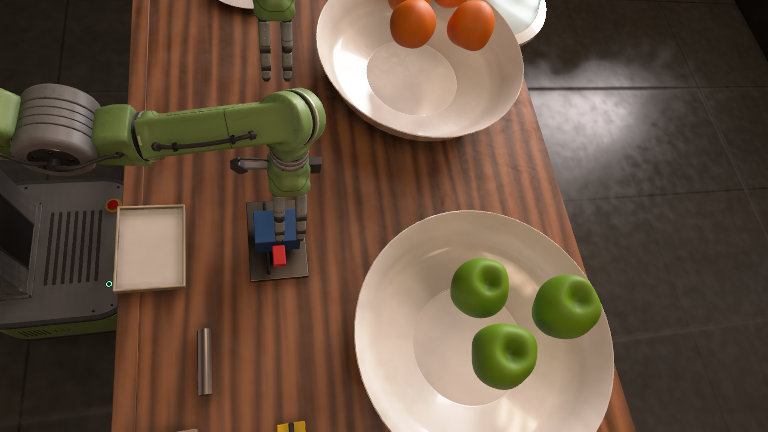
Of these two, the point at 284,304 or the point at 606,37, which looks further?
the point at 606,37

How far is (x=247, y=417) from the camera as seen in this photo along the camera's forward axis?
3.129 feet

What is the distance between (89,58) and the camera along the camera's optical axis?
6.820 feet

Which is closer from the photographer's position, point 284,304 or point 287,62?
point 287,62

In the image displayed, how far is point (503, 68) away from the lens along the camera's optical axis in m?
1.339

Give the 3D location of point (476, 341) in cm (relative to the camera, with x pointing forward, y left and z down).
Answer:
(79.8, -14.4, 19.6)

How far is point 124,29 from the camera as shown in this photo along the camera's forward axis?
2.167 metres

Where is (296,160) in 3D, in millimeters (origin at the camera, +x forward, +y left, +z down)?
(774, 132, -84)

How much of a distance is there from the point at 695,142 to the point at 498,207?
5.965 feet

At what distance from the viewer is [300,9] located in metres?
1.382

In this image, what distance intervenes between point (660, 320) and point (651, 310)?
0.050 meters

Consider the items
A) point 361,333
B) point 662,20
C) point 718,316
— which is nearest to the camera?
point 361,333

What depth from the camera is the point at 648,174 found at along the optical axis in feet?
7.798

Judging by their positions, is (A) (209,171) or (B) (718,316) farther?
(B) (718,316)

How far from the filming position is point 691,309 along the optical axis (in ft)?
6.968

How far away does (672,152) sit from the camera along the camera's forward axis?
8.072 feet

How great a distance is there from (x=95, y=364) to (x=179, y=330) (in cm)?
86.3

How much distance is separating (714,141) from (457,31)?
208.4 centimetres

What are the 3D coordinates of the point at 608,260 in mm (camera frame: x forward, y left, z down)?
(2146, -941, 187)

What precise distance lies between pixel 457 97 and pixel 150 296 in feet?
2.862

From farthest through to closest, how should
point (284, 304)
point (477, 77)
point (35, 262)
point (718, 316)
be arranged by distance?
point (718, 316), point (35, 262), point (477, 77), point (284, 304)

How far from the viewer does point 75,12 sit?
7.072 feet

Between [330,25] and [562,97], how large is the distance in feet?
5.117
